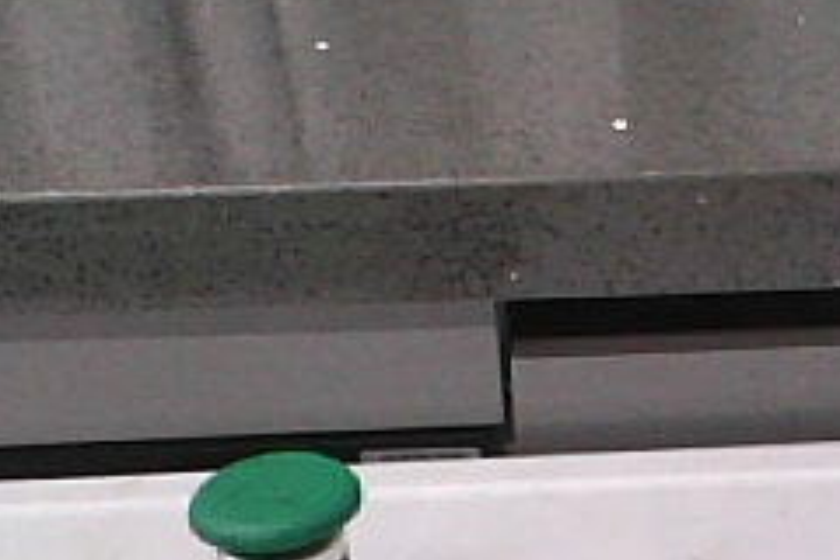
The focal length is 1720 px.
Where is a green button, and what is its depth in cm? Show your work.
Location: (271, 502)
Endpoints: (190, 505), (358, 505)
Span in pixels = 358 - 190 = 168 px
Real span ≈ 3.7 cm
Distance from the camera = focal length × real span / span in pixels = 1720 × 3.7 / 168 = 37.9 cm
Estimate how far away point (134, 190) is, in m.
0.513
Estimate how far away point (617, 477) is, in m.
0.544
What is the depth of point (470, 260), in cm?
52.2
